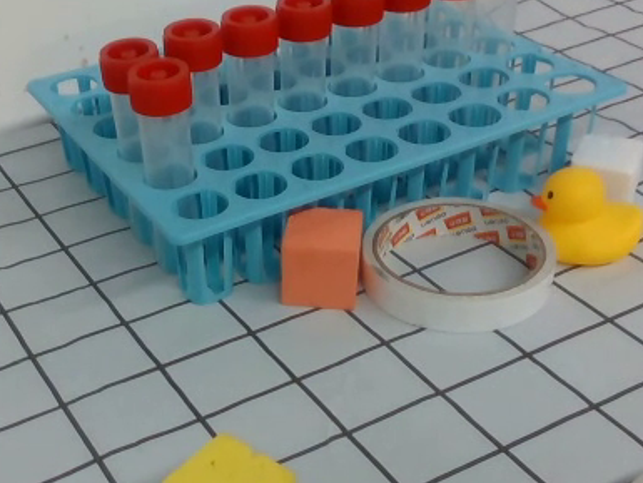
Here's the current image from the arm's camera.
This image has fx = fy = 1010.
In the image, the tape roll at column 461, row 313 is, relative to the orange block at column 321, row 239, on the right.
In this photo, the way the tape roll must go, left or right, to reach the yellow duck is right.
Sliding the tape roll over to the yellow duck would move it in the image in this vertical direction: up.
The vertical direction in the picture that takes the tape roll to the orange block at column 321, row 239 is up.
